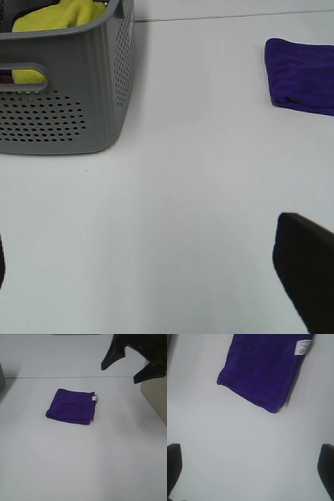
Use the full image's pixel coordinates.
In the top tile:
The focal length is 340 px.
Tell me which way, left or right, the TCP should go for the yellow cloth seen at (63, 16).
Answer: left
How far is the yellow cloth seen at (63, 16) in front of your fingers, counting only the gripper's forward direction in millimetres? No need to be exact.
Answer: 413
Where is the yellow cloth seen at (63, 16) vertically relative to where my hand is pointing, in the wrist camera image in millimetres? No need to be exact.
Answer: up 77
